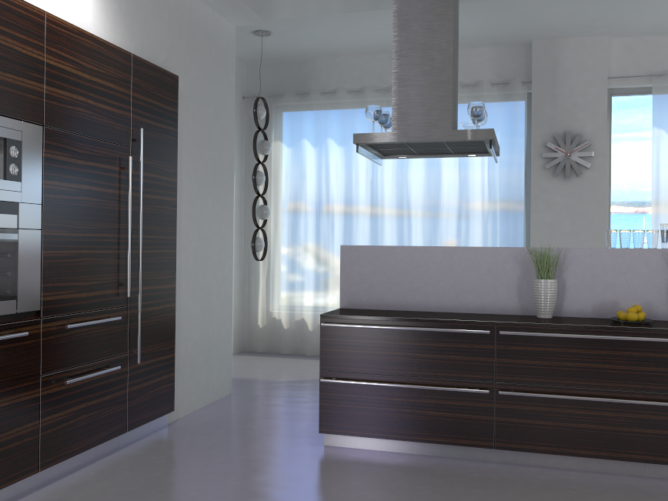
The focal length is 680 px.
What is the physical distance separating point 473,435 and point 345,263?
4.78 feet

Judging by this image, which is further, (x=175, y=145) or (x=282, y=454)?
(x=175, y=145)

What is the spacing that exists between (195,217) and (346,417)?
199 cm

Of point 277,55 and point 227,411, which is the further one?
point 277,55

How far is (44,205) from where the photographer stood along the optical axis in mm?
3549

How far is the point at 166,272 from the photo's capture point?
187 inches

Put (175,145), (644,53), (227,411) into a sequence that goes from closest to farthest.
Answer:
(175,145), (227,411), (644,53)

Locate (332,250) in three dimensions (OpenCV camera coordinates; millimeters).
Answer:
(-13, 0, 7945)

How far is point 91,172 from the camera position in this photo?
3.92 metres

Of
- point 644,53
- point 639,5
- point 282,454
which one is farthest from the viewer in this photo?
point 644,53

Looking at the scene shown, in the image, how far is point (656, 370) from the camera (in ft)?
12.6

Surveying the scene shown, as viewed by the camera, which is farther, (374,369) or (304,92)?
(304,92)

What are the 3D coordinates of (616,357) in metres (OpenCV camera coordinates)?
(1.61, 0.61, 3.90)

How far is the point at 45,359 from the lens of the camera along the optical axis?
3.58 m

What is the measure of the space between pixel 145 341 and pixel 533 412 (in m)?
2.49

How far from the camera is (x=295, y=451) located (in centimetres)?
430

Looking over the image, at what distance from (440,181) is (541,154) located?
3.64ft

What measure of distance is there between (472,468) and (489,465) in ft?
0.39

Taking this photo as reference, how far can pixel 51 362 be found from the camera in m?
3.62

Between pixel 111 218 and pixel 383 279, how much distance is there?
6.06 ft

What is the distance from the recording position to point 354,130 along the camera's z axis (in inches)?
310

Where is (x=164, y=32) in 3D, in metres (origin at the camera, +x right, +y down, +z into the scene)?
(-1.20, -1.53, 4.79)

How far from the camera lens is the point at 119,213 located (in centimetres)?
420
